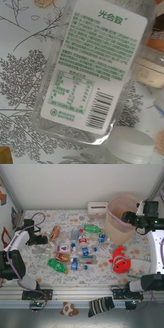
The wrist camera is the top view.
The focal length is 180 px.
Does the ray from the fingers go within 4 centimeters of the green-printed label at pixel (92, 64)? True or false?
True.

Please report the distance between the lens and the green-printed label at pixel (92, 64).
13.3 centimeters.

